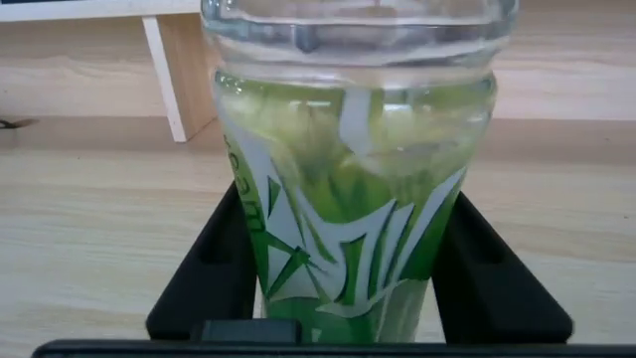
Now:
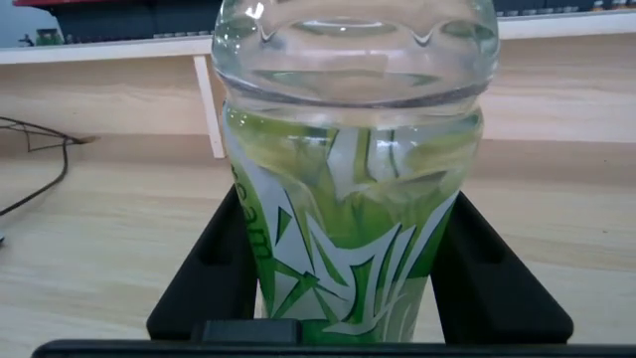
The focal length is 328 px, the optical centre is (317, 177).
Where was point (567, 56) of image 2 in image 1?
[571, 23]
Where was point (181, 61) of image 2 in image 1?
[132, 26]
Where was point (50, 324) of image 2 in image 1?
out of view
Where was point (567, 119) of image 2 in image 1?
[566, 95]
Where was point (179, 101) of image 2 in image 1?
[132, 78]
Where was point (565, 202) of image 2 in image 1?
[573, 185]
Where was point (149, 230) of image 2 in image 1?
[90, 230]
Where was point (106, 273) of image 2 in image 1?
[27, 289]
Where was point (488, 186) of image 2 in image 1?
[487, 169]
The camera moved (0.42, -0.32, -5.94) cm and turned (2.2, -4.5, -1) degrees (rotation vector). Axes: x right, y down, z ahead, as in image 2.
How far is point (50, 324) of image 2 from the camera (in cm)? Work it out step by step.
Match in image 1: out of view, so can't triangulate
Depth by eye: about 27.6 cm
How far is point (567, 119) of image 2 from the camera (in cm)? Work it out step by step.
Match in image 1: (566, 95)
Lens distortion: small
Without the rotation = (566, 95) rotated by (-2.2, 4.5, 1) degrees = (608, 108)
Parallax in x = 608 - 567 = 41 px
Pixels from centre = 608 - 317 = 291 px
Depth = (focal length * move right - pixels from centre * move ahead) / parallax = (328 * 0.42 - 291 * (-5.94)) / 41 = (137.76 - (-1728.54)) / 41 = 1866.3 / 41 = 45.5 cm
